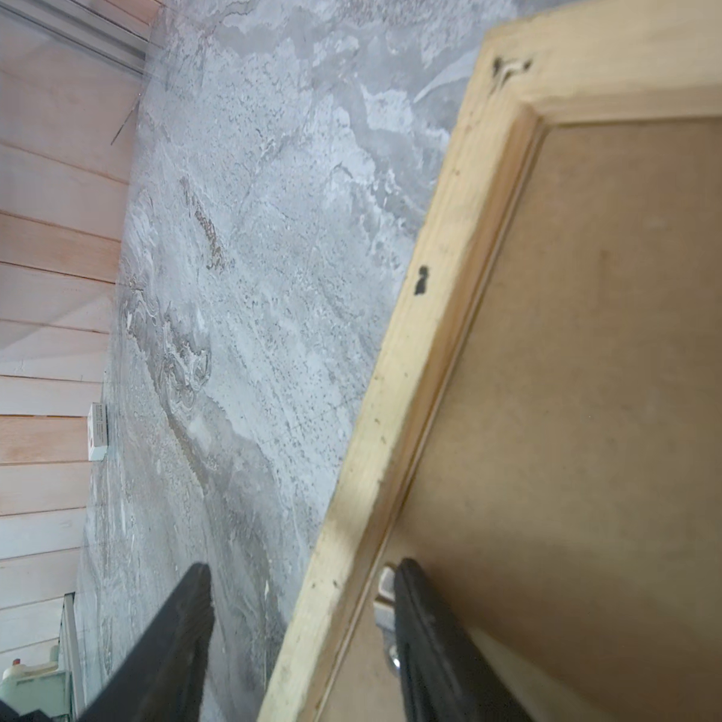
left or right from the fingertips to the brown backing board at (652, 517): right
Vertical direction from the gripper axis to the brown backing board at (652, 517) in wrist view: up
